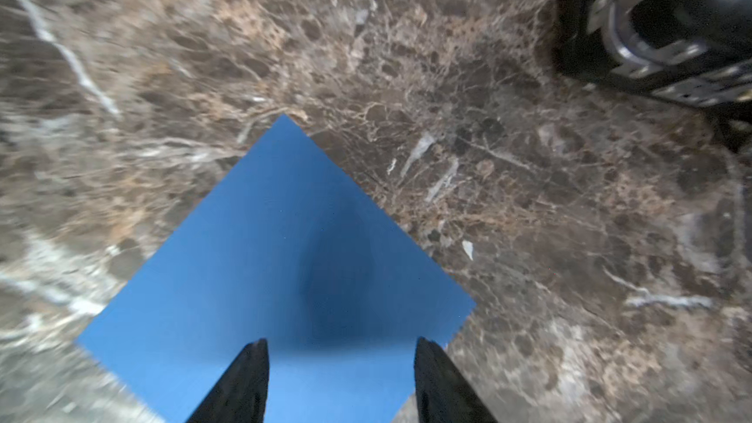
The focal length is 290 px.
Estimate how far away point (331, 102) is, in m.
0.136
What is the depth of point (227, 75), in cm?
13.1
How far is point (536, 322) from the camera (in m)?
0.140
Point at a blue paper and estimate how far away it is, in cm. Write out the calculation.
Pixel: (287, 263)
Opposite edges: (179, 227), (391, 419)
Span in the image = sqrt((391 - 179)^2 + (419 - 227)^2) = 286 px
True span: about 12.0 cm
Depth = focal length * true span / span in the image = 290 * 12.0 / 286 = 12.2 cm
